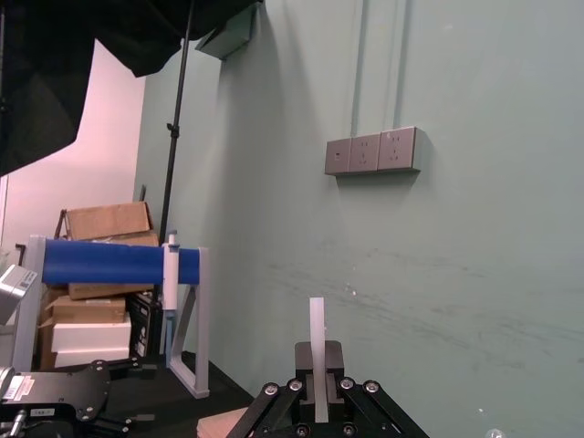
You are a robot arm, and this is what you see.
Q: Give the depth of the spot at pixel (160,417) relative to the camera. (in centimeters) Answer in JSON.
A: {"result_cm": 58.7}
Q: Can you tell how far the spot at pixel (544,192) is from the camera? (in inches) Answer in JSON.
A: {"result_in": 22.7}
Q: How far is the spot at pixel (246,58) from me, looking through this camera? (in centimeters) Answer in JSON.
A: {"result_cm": 138.8}
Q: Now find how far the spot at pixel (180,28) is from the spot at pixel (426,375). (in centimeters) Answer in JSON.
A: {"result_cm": 128.1}
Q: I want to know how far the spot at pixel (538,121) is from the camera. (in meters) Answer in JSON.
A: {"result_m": 0.591}
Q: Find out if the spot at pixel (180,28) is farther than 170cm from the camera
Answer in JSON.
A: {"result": false}
